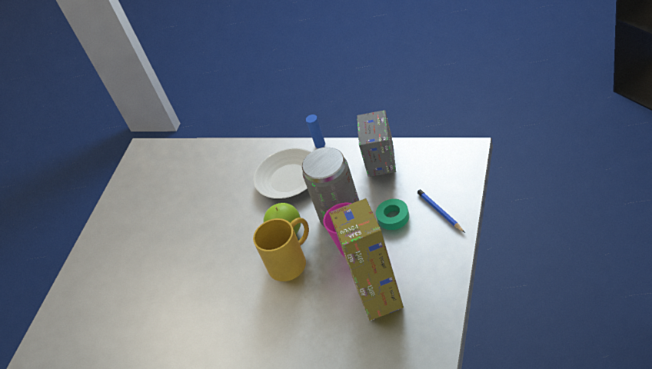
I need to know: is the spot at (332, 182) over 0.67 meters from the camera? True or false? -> true
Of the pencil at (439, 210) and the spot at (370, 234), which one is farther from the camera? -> the pencil at (439, 210)
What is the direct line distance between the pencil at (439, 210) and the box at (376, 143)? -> about 0.18 meters
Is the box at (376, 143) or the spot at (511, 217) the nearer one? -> the box at (376, 143)
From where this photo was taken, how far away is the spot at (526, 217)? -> about 2.34 meters
